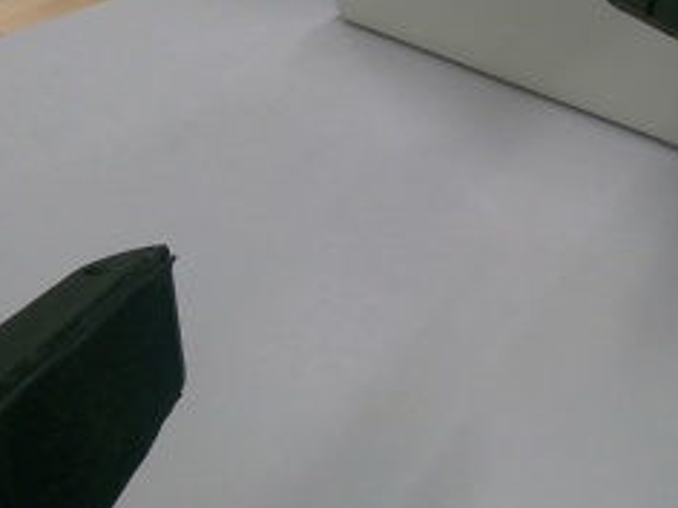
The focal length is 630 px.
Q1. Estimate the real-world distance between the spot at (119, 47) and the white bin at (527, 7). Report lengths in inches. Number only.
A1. 9.4

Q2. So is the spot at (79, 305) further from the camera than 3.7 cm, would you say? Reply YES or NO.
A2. YES

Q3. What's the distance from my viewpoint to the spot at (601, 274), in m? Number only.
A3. 0.253

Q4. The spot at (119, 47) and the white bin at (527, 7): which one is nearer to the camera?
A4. white bin at (527, 7)

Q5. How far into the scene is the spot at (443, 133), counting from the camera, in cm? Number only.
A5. 32.6

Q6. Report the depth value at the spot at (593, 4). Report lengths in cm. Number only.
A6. 29.5

